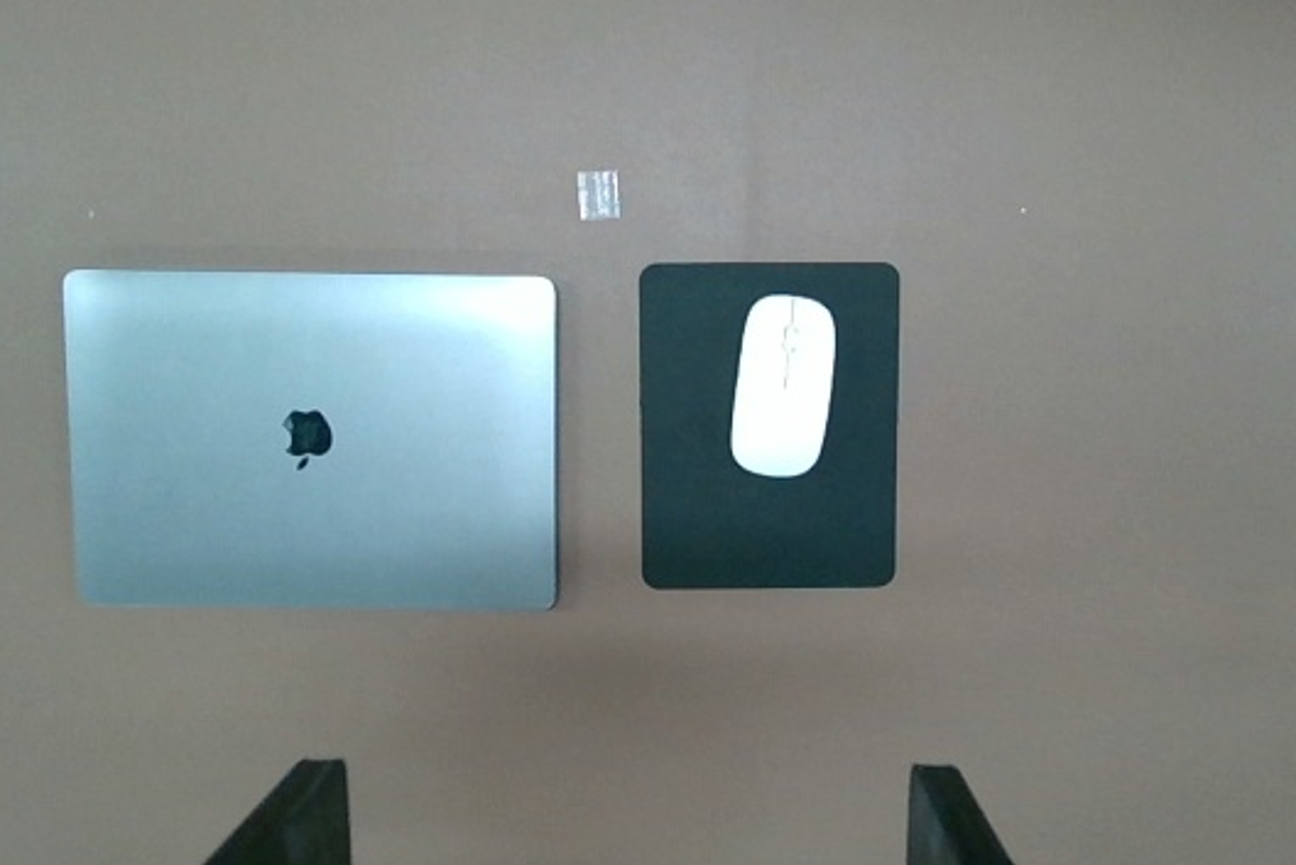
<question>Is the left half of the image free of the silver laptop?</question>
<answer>no</answer>
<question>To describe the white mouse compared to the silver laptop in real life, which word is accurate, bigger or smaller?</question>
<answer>smaller</answer>
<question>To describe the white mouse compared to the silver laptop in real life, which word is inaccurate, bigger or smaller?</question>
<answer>bigger</answer>
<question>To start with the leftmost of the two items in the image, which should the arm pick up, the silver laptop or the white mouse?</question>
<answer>the silver laptop</answer>
